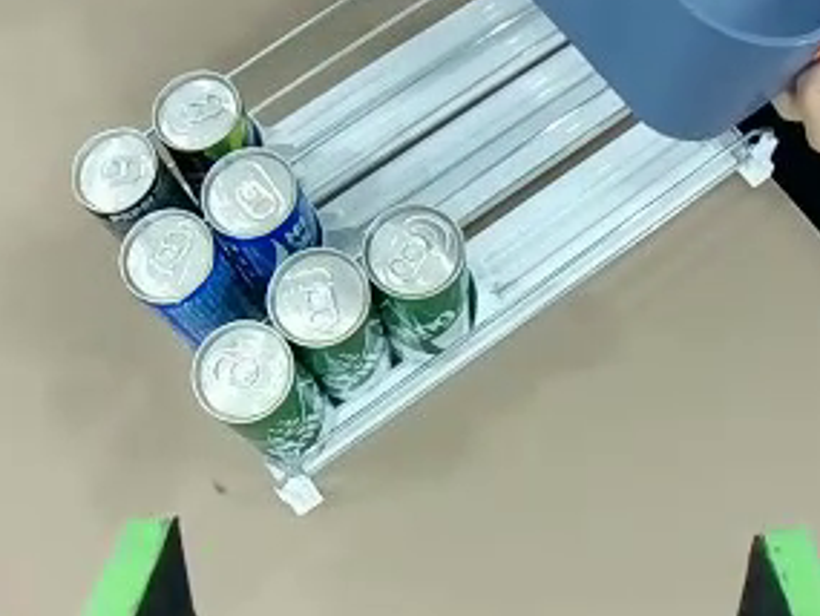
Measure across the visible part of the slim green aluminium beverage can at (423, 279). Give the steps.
Physical span ≈ 4.4 cm
Edges: (381, 293), (466, 266)
Span in pixels = sqrt((466 - 381)^2 + (293 - 266)^2) = 89 px
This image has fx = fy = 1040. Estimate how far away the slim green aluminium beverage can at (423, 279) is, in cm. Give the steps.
Depth = focal length * physical span / span in pixels = 1040 * 4.4 / 89 = 51.4 cm
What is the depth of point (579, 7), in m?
0.425
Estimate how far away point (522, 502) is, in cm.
60.9
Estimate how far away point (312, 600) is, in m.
0.595
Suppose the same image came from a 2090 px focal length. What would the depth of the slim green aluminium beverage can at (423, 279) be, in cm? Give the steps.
Depth = focal length * physical span / span in pixels = 2090 * 4.4 / 89 = 103.3 cm
